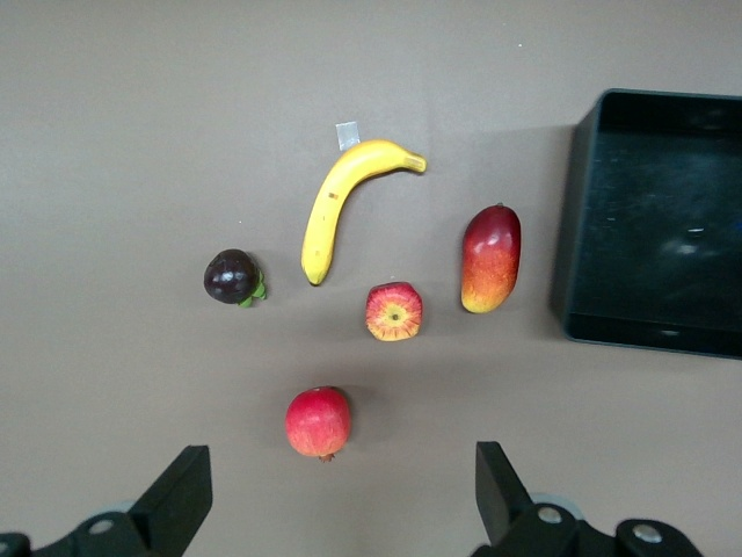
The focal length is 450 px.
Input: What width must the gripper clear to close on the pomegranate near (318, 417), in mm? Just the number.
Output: 75
